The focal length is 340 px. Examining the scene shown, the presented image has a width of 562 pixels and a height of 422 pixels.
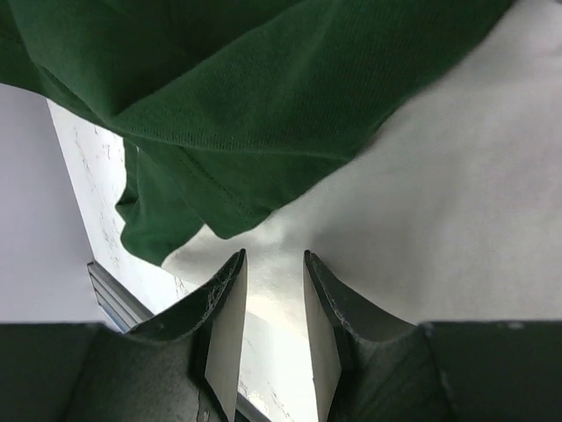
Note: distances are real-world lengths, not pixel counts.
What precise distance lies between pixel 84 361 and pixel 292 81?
7.9cm

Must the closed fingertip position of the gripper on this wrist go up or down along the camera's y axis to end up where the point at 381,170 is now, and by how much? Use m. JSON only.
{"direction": "up", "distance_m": 0.035}

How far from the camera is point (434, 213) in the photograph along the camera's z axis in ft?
0.355

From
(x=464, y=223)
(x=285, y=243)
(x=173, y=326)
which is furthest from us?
(x=285, y=243)

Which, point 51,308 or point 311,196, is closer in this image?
point 311,196

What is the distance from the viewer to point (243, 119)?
98mm

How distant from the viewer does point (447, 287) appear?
0.113 meters

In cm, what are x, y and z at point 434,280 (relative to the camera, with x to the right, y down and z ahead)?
(5.2, 2.3, 11.6)

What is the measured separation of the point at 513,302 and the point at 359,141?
0.215 ft

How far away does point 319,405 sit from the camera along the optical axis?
10.3 cm

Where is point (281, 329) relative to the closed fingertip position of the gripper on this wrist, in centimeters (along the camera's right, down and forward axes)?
(0.3, 4.6, 4.5)

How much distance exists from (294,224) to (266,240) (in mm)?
25

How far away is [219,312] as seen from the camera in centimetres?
8.4

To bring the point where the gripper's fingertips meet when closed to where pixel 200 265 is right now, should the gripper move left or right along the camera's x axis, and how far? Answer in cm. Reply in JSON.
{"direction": "left", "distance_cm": 4.9}

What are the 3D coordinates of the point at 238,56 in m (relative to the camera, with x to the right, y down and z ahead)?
(-0.011, -0.044, 0.096)

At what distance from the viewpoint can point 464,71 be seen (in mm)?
90

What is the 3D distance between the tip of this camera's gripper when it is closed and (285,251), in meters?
0.020

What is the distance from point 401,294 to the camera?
12.7 cm

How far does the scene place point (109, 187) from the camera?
34.6 centimetres

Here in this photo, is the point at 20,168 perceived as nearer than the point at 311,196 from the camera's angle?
No

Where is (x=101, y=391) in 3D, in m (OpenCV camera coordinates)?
(-0.019, 0.019, 0.036)

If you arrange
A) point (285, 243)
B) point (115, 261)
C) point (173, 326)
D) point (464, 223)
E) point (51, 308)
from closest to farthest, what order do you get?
point (173, 326)
point (464, 223)
point (285, 243)
point (115, 261)
point (51, 308)

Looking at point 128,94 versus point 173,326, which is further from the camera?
point 128,94

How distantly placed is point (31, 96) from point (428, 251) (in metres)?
0.533

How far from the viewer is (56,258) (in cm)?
52.3

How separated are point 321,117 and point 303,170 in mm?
39

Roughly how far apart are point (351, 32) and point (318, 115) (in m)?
0.021
